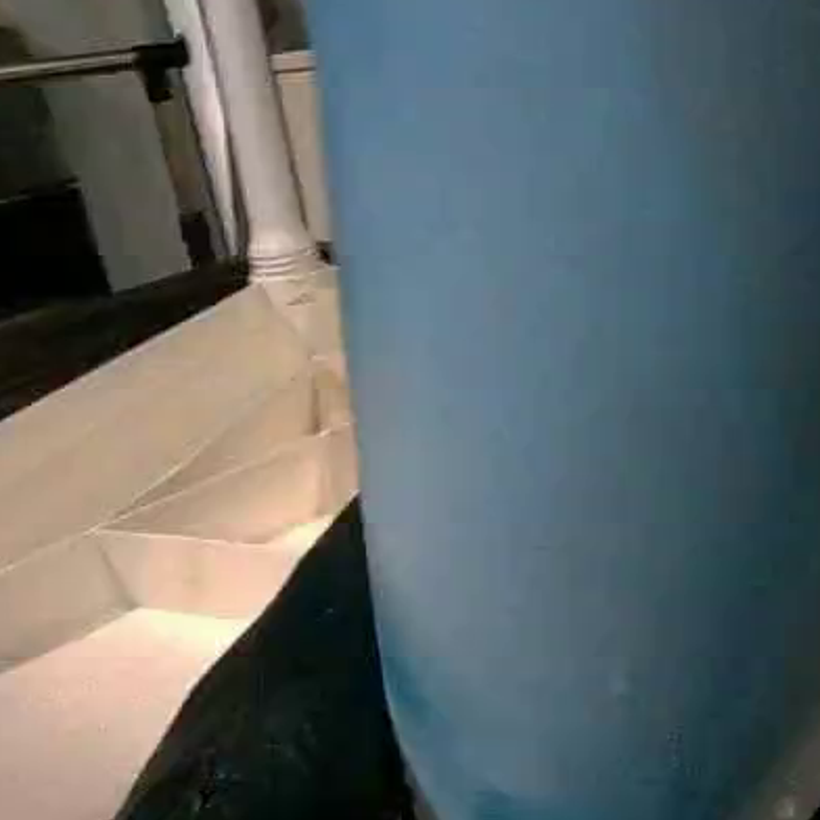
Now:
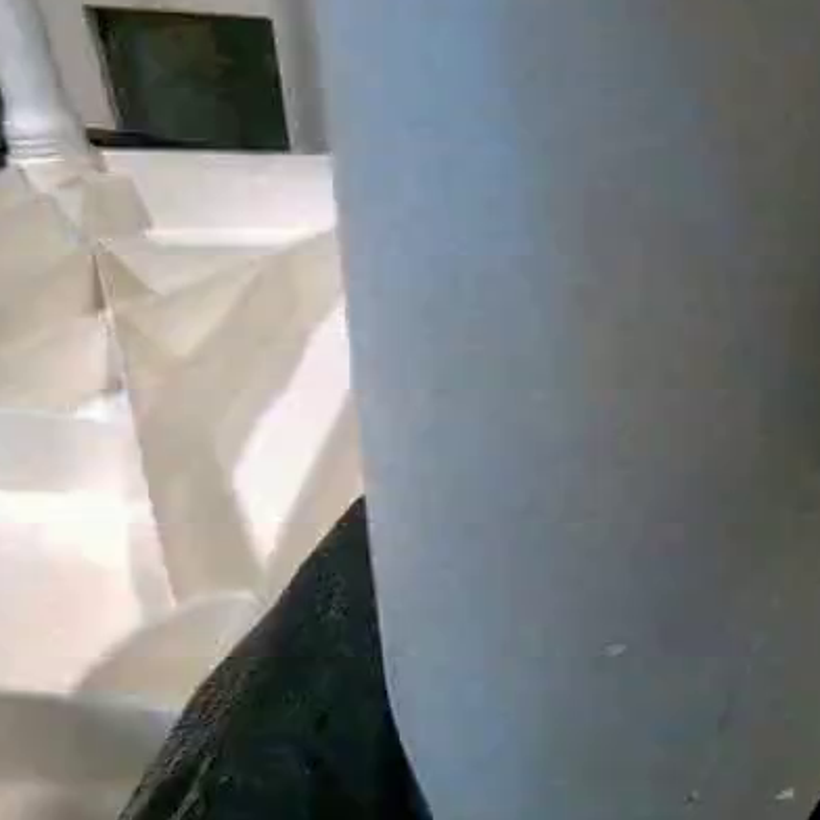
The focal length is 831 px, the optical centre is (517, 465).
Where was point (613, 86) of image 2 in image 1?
out of view
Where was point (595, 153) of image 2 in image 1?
out of view
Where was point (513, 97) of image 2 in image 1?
out of view
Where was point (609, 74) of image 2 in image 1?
out of view
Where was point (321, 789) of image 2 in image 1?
on the gripper
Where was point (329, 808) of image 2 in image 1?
on the gripper
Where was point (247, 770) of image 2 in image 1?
on the gripper
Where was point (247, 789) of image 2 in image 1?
on the gripper
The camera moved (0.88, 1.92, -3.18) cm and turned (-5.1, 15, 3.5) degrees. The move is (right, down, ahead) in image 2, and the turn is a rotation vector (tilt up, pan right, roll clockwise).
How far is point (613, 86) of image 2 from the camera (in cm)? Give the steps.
In image 1: out of view, so can't triangulate
Estimated depth ≈ 3.7 cm
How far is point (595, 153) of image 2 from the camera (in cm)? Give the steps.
In image 1: out of view, so can't triangulate
Estimated depth ≈ 3.9 cm
